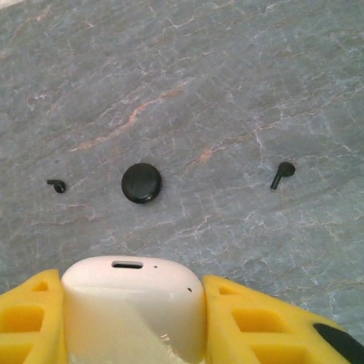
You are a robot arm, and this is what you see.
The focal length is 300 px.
### What would you say the width of the round black case @ (142, 183) is? A rough figure will do.
~2 inches

### quick check: the round black case @ (142, 183) or the white charging case @ (133, 307) closer to cam?
the white charging case

